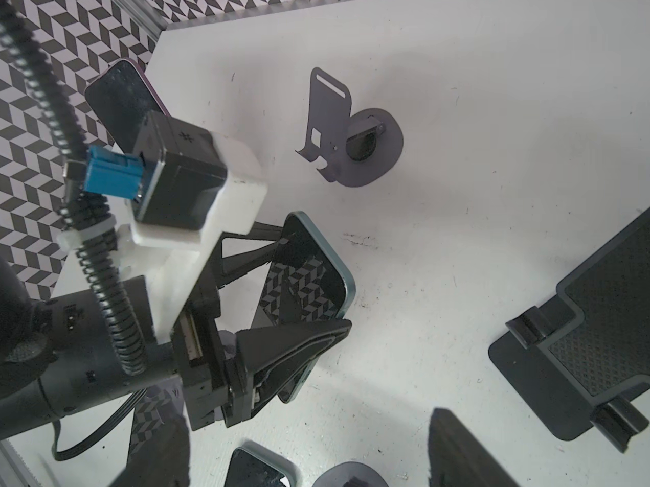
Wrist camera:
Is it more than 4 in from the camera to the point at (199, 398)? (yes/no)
Yes.
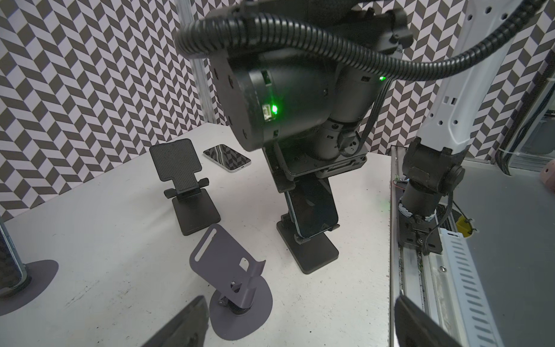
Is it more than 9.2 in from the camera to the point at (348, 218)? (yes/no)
Yes.
